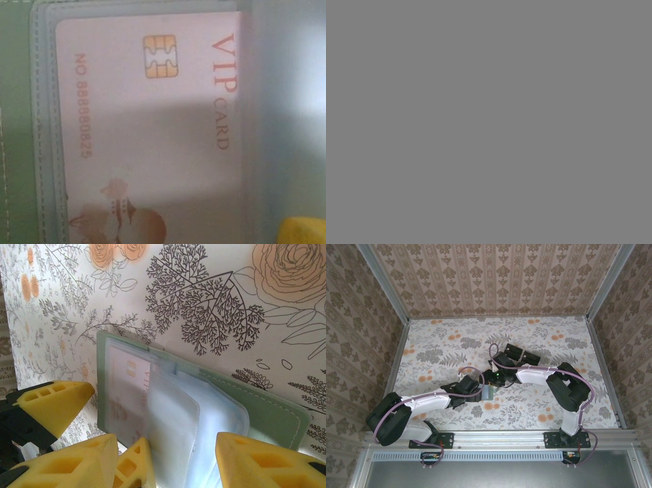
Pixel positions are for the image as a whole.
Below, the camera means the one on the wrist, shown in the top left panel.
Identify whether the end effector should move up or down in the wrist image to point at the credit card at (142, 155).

Up

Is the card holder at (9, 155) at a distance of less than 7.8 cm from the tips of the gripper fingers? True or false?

True

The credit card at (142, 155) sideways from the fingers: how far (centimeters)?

0.4 cm to the right

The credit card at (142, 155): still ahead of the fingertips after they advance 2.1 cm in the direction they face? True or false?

False

